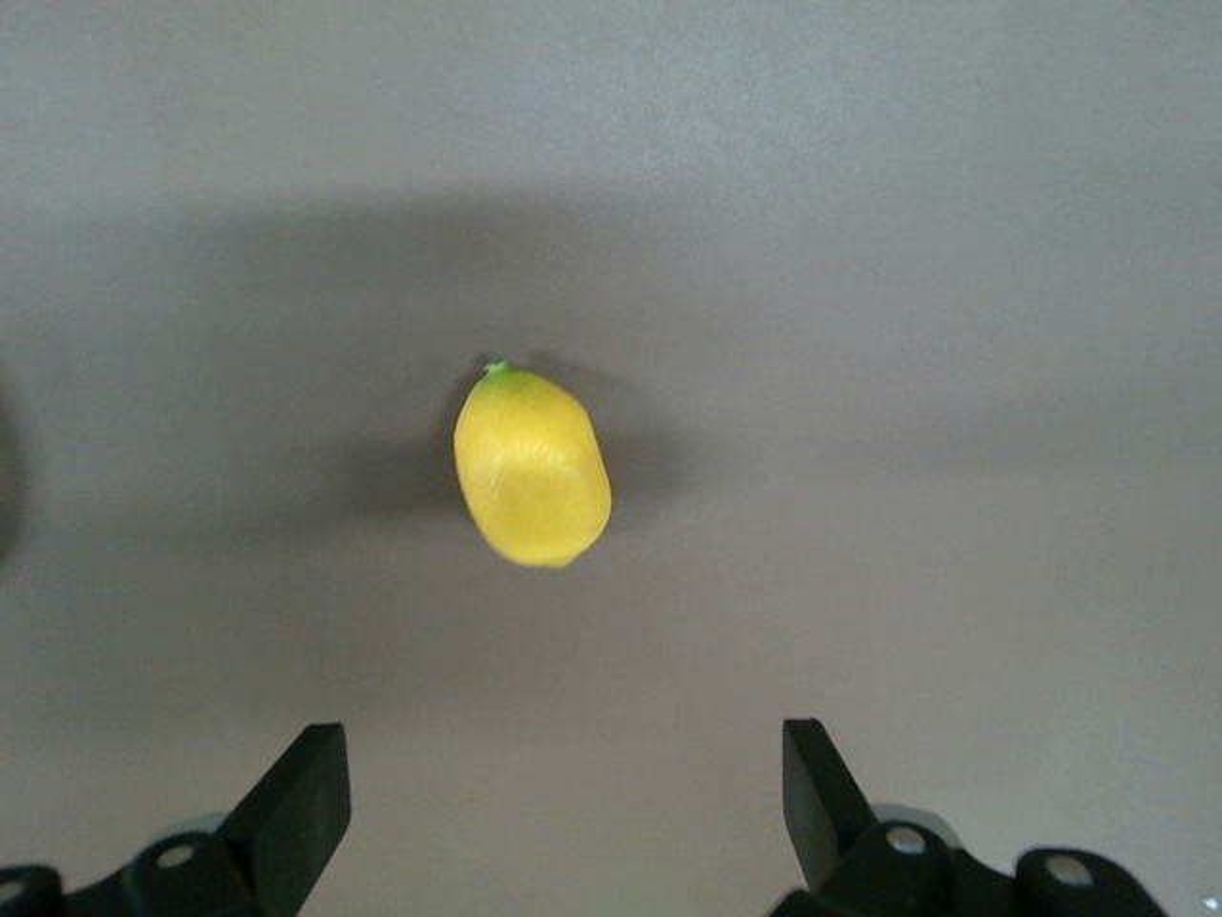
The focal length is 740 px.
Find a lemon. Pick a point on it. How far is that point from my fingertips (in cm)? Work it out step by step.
Where the fingertips would meet: pixel (567, 730), depth ≈ 16.4 cm
Lemon: pixel (531, 465), depth ≈ 29.5 cm
Forward = object depth - fingertip depth = 29.5 - 16.4 = 13.1 cm
Right of the fingertips ≈ -2.3 cm
Down from the fingertips ≈ -5.8 cm
Straight-line distance = √(forward² + right² + down²) = √(13.1² + (-2.3)² + (-5.8)²) = 14.5 cm
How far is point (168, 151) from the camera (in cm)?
29.2
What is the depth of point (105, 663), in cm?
38.2
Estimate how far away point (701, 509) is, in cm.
36.0
